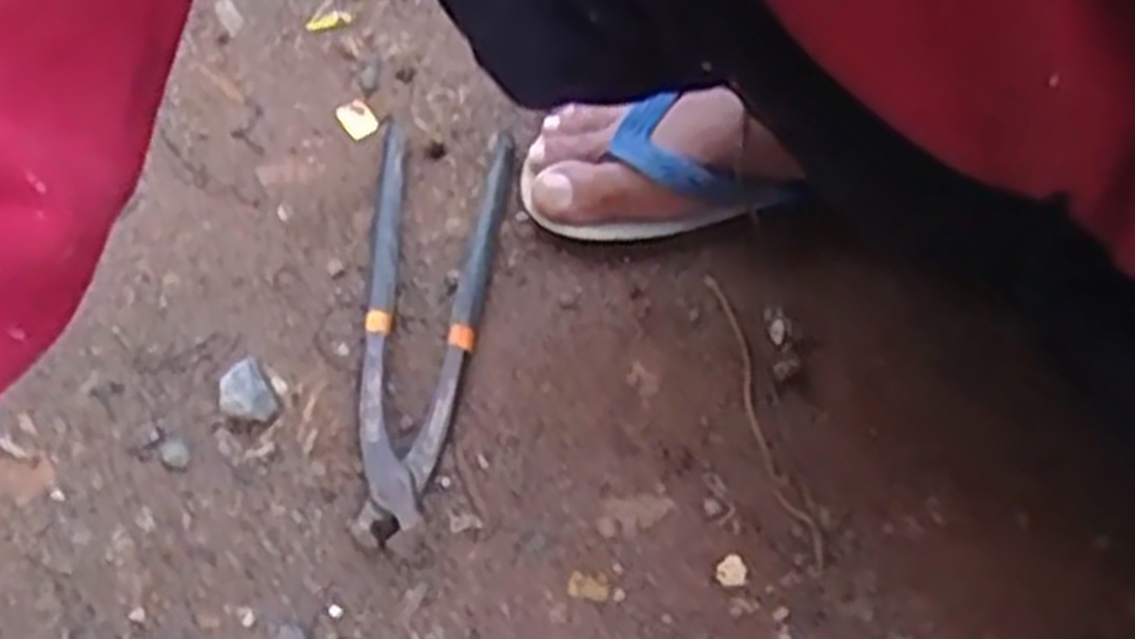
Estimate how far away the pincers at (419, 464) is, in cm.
57.0
